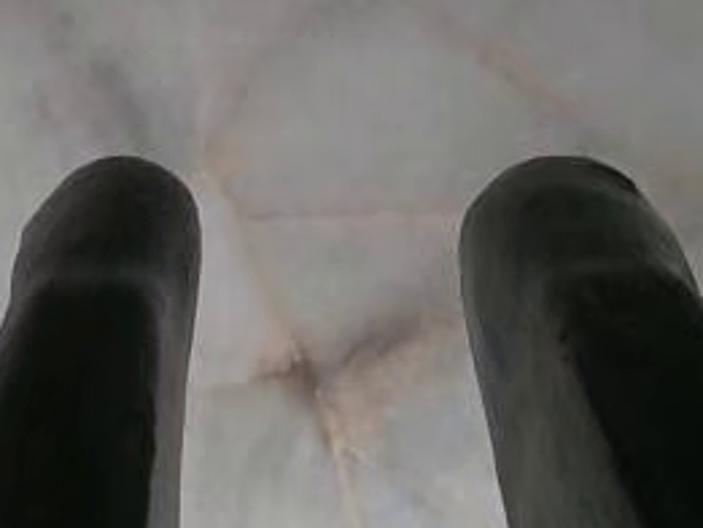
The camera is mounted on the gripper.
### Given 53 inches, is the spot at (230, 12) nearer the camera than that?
Yes

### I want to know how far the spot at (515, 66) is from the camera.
24.2 inches

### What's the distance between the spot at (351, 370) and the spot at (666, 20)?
10.3 inches

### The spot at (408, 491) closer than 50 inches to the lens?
Yes

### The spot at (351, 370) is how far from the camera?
25.8 inches

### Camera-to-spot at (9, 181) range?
26.3 inches

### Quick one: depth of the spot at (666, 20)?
23.6 inches

